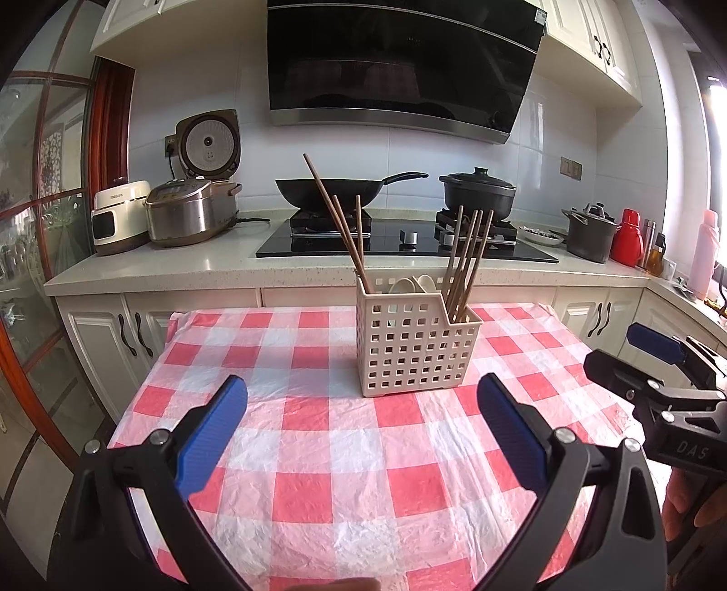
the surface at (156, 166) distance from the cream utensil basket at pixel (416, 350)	124.6 cm.
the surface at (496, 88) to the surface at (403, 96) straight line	34.8 cm.
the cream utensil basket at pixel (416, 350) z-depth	32.0 cm.
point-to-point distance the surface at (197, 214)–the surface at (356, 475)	73.3 cm.
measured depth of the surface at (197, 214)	65.4 cm.
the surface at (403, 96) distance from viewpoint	75.4 cm.
